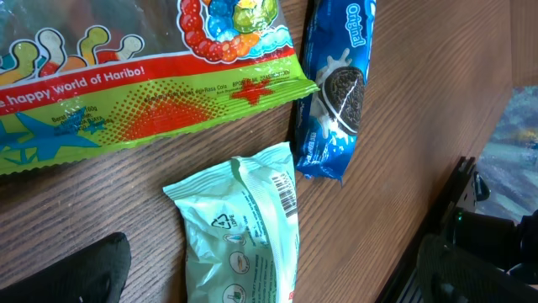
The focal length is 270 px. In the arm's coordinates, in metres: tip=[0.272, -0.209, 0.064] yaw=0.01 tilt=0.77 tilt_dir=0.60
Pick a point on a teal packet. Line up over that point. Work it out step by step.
Teal packet: pixel (236, 200)
Where the gripper would land: (212, 219)
Offset right in the picture ≈ 0.011 m
Offset up in the picture ≈ 0.008 m
Picture right, in the arm's axes = (cos(yaw), sin(yaw)) = (cos(0.01), sin(0.01)) = (1.000, 0.010)
Picture up, in the arm's axes = (-sin(yaw), cos(yaw)) = (-0.010, 1.000)
Move = offset right × picture right + offset up × picture up = 0.011 × (1.000, 0.010) + 0.008 × (-0.010, 1.000) = (0.011, 0.008) m
Goal = tip + move = (0.272, -0.209) + (0.011, 0.008) = (0.283, -0.201) m
Distance to move = √(0.011² + 0.008²) = 0.014 m
Lined up before moving (within 0.02 m)? 0.014 < 0.02, so yes
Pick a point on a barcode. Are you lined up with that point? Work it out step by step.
Barcode: pixel (281, 180)
Where the gripper would land: (212, 219)
Offset right in the picture ≈ 0.046 m
Offset up in the picture ≈ 0.014 m
Picture right, in the arm's axes = (cos(yaw), sin(yaw)) = (cos(0.01), sin(0.01)) = (1.000, 0.010)
Picture up, in the arm's axes = (-sin(yaw), cos(yaw)) = (-0.010, 1.000)
Move = offset right × picture right + offset up × picture up = 0.046 × (1.000, 0.010) + 0.014 × (-0.010, 1.000) = (0.046, 0.014) m
Goal = tip + move = (0.272, -0.209) + (0.046, 0.014) = (0.318, -0.195) m
Distance to move = √(0.046² + 0.014²) = 0.048 m
Lined up (within 0.02 m)? 0.048 ≥ 0.02, so no
